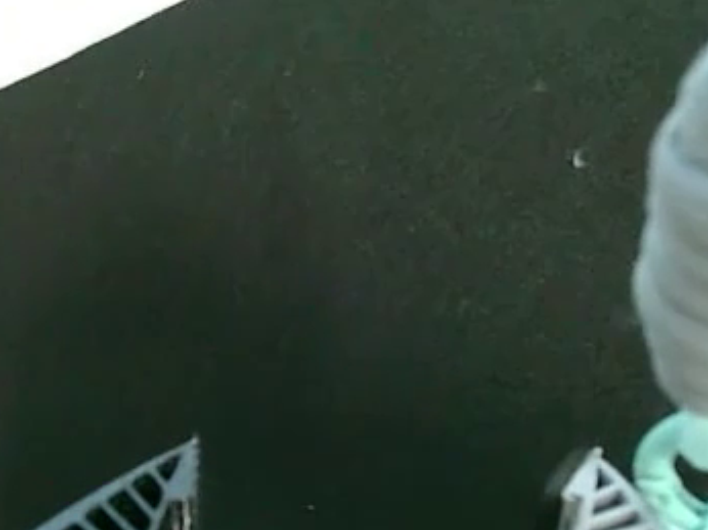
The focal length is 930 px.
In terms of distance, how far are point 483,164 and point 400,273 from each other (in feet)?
0.193

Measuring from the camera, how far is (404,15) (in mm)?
455

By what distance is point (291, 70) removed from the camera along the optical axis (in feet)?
1.523

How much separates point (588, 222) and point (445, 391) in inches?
3.48

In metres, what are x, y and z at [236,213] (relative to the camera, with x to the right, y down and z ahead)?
(-0.056, -0.024, 0.441)

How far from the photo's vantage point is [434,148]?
16.55 inches

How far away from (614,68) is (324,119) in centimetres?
12.8

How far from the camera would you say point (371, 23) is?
45.9cm

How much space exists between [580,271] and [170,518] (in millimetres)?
279

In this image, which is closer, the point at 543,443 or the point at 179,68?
the point at 543,443

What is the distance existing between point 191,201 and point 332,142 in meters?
0.075

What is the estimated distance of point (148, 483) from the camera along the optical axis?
0.126 m

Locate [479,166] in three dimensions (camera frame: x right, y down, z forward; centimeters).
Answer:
(5.3, -4.2, 40.9)

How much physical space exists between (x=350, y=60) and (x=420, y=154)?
0.067 meters

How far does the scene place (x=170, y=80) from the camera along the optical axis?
48.9 cm

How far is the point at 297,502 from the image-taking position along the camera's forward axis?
1.220 feet

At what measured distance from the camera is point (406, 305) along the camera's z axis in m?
0.393

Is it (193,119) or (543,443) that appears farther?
(193,119)

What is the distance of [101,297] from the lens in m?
0.447

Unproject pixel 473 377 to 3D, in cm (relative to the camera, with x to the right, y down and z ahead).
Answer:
(4.7, 4.5, 37.1)
